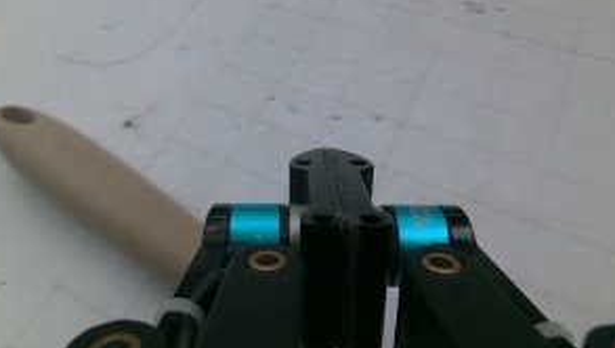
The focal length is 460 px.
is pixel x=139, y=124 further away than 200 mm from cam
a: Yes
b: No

b

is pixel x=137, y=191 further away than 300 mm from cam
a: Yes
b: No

b

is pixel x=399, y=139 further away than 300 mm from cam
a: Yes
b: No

b

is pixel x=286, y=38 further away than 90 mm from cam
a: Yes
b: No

a

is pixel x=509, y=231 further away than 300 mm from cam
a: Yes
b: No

b

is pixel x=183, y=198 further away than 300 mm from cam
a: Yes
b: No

b

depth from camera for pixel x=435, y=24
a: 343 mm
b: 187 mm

b

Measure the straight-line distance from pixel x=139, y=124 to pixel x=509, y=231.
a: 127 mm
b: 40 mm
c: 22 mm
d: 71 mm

a

